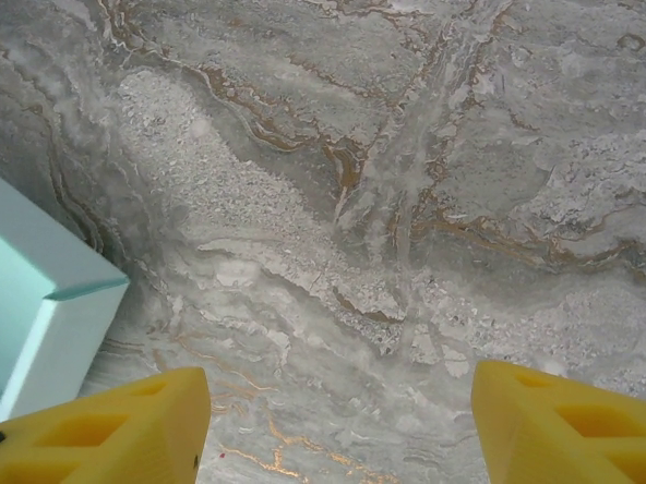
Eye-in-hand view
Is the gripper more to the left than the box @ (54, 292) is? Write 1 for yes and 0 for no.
0

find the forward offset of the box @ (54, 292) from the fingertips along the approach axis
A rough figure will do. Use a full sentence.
To be level with the box @ (54, 292), the gripper must still advance 7 cm.

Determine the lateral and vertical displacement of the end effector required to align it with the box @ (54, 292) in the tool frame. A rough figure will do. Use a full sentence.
The alignment correction needed for the box @ (54, 292) in the tool frame is 11 cm to the left and 2 cm down.

